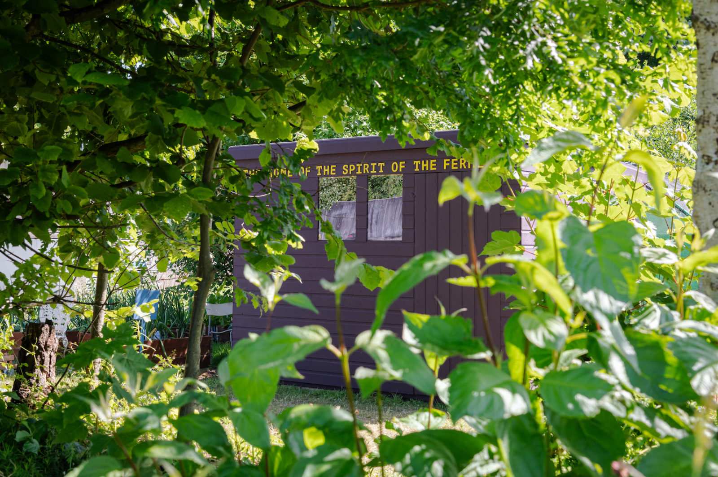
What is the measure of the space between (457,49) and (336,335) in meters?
5.18

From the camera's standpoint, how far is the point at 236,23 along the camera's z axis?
2.77 metres

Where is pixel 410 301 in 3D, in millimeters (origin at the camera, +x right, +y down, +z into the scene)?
(608, 740, 5930)

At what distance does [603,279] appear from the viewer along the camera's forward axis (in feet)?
1.64

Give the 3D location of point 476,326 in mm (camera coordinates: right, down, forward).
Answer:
(1233, 918, 5289)

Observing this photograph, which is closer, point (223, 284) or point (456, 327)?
point (456, 327)

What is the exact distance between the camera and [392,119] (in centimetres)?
142

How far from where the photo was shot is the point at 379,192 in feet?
22.4

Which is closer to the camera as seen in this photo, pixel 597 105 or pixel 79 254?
pixel 597 105

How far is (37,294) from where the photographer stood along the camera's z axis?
2426 millimetres

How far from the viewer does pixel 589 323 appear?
1.45 m

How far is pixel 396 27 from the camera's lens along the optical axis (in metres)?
2.17

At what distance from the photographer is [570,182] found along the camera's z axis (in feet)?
6.21

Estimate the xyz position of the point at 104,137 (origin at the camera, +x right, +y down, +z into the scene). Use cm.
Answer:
(-97, -39, 193)

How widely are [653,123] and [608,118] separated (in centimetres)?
48

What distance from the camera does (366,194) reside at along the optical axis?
611 cm

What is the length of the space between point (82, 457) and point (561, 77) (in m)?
2.26

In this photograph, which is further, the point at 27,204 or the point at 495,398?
the point at 27,204

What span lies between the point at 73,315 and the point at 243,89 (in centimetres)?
216

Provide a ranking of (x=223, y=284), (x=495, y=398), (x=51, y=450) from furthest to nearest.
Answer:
1. (x=223, y=284)
2. (x=51, y=450)
3. (x=495, y=398)

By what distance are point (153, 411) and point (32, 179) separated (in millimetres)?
1200

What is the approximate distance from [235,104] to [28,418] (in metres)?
2.00

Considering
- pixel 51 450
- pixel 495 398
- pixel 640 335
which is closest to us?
pixel 495 398
